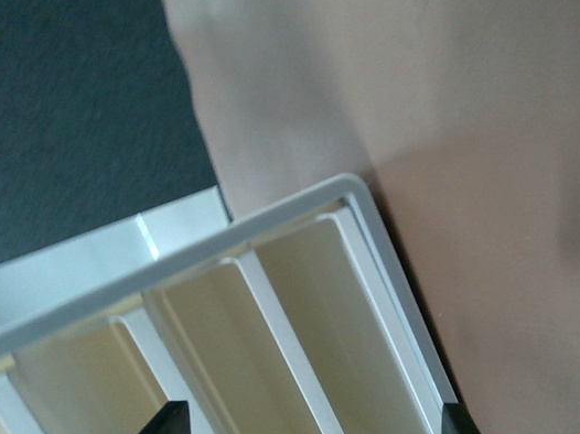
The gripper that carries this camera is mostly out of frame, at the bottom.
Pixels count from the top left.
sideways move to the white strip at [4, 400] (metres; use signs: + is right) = -0.151
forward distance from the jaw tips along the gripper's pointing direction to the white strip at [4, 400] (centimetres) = 3.7
